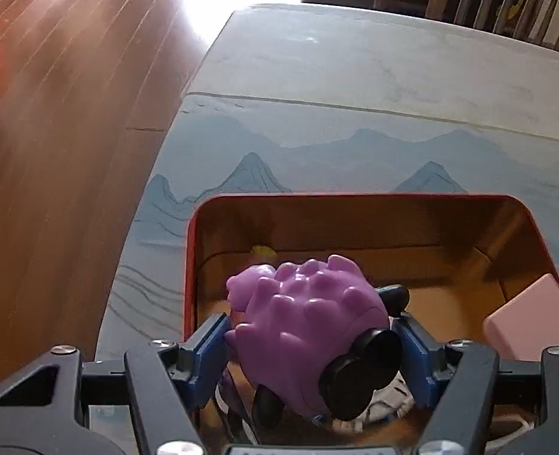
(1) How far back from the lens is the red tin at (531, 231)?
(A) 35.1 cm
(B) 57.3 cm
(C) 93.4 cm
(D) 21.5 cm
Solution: D
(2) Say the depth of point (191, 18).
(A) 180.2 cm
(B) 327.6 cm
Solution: A
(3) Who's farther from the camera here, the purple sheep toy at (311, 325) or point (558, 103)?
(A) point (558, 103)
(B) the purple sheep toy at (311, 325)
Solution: A
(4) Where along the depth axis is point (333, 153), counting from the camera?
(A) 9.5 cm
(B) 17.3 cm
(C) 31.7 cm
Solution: C
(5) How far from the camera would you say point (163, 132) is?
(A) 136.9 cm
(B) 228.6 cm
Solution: A
